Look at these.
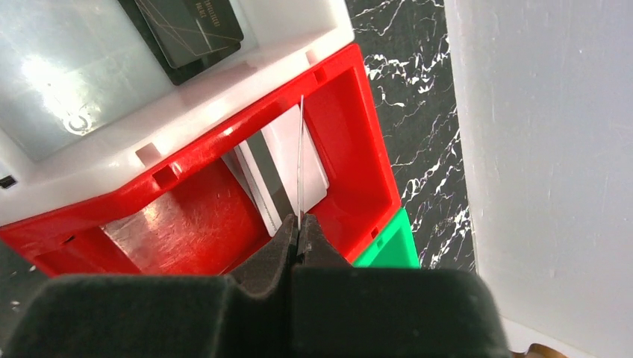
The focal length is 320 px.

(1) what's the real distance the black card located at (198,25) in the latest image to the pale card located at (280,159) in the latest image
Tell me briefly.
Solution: Approximately 96 millimeters.
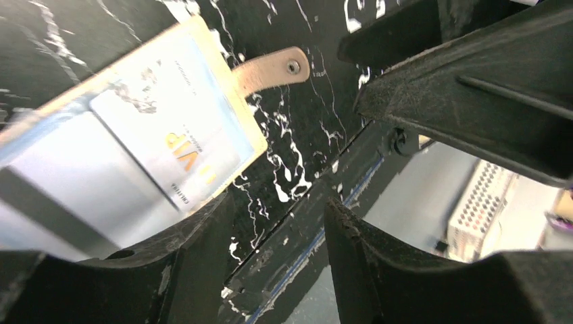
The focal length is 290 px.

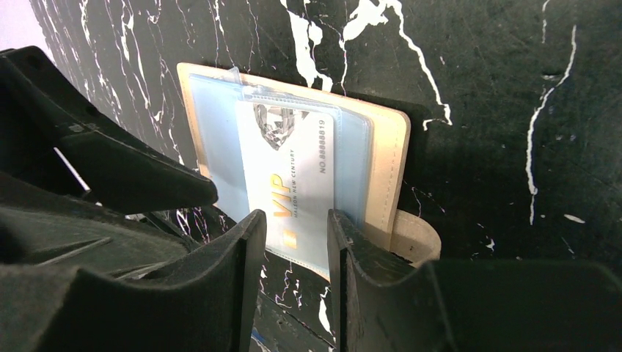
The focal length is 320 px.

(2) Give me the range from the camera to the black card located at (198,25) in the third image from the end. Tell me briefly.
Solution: Looks like 191 millimeters.
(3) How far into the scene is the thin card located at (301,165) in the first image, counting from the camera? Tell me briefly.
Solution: About 239 millimeters from the camera.
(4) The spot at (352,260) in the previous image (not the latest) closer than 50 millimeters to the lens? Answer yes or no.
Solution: No
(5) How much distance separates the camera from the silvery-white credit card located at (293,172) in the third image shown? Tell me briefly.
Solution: Its depth is about 153 millimeters.
